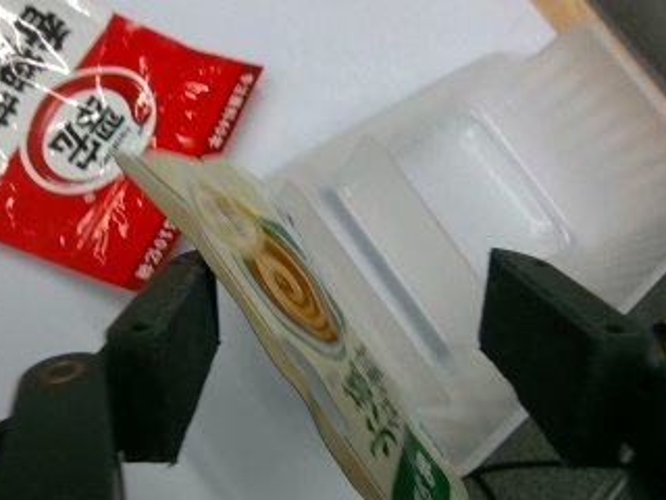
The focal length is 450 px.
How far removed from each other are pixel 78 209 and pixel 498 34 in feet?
1.081

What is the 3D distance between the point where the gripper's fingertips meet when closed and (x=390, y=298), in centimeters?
16.3

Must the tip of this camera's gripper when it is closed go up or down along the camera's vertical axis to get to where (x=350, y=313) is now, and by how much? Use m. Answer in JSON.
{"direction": "down", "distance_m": 0.028}

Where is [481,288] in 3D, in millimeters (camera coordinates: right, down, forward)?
(94, 24, 292)

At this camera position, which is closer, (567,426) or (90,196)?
(567,426)

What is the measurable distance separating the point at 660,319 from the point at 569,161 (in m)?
1.063

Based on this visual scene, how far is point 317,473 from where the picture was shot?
23.3cm

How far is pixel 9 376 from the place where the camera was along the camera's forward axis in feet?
0.671

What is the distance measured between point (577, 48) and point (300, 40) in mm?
169

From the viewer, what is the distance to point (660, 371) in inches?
2.63

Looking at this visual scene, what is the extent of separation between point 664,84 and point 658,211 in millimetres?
1418

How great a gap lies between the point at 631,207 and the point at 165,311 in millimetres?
300

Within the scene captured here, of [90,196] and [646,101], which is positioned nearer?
[90,196]

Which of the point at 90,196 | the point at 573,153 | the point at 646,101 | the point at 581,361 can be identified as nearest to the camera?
the point at 581,361

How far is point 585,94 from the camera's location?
0.273 m

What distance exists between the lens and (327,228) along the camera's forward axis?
0.272 metres

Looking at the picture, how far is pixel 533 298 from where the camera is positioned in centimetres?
8.4

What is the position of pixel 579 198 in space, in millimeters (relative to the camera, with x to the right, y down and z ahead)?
(164, -34, 308)

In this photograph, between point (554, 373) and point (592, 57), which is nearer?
point (554, 373)

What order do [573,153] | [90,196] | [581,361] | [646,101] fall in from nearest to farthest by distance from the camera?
[581,361], [90,196], [646,101], [573,153]

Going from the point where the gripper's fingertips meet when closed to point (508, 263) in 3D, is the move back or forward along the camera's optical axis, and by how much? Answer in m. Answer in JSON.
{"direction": "back", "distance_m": 0.019}

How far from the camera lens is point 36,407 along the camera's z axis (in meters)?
0.056

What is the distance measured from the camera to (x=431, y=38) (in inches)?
13.37

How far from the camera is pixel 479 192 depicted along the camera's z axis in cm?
31.2

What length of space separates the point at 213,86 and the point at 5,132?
0.115 meters

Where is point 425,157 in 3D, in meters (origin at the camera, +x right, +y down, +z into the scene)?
(0.062, -0.062, 0.307)

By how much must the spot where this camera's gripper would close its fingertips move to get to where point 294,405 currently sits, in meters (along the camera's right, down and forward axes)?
(-0.024, 0.074, 0.127)
